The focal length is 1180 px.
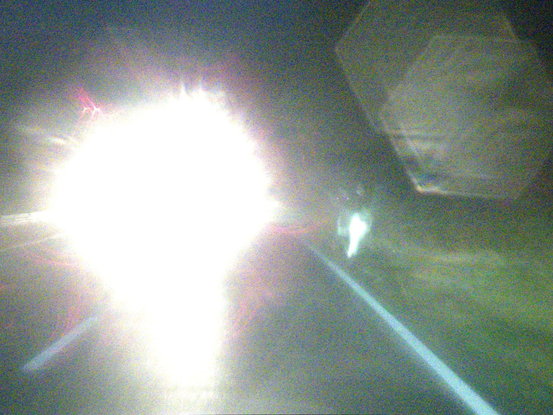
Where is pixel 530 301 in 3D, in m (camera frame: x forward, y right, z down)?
(14.87, 3.19, 1.17)

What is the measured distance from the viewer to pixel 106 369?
9812mm

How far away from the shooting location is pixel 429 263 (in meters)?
23.3

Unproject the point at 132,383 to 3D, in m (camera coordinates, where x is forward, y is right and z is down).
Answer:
(9.34, -1.13, 1.37)

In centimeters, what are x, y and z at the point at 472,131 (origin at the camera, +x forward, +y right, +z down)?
(3306, 549, -211)

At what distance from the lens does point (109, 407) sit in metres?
8.31

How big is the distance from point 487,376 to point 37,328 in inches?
205

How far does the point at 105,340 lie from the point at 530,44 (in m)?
16.6

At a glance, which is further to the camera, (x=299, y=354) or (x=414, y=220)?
(x=414, y=220)

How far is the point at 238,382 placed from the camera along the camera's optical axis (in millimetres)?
9391

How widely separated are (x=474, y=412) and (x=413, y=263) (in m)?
15.5

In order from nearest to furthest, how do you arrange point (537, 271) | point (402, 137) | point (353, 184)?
point (537, 271) < point (402, 137) < point (353, 184)

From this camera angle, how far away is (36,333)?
474 inches

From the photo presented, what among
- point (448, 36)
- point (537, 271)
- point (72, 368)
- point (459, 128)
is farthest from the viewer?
point (459, 128)

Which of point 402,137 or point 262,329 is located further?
point 402,137

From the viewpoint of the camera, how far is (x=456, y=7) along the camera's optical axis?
2732 cm

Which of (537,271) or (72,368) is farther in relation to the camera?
(537,271)

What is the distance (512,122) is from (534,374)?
19.8m

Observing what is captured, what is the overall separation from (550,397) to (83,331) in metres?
5.68

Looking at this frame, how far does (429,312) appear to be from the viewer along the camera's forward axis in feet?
48.2

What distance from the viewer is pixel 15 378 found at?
9566mm

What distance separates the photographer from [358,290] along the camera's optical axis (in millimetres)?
17820

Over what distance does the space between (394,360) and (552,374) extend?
1.61 metres
